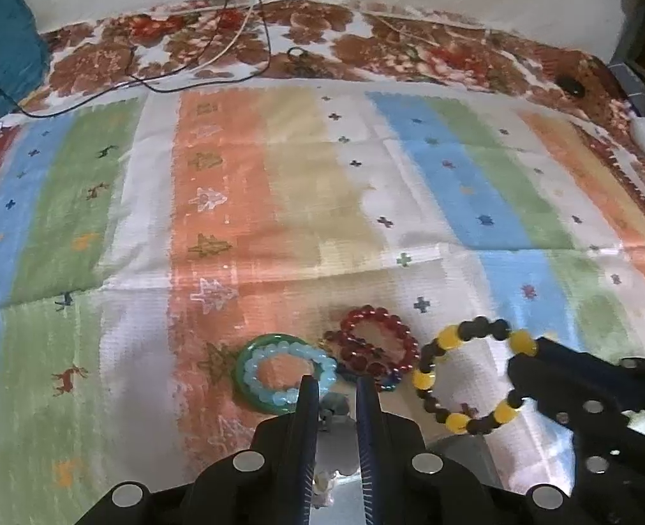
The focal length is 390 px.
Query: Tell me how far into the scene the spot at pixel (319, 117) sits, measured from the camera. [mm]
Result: 567
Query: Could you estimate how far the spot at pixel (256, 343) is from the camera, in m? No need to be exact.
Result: 0.32
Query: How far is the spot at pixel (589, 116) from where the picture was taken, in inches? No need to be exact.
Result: 33
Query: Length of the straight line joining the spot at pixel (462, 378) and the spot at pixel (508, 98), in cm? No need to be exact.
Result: 72
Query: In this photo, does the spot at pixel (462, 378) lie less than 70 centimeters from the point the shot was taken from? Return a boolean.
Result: True
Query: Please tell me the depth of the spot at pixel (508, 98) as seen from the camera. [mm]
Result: 769
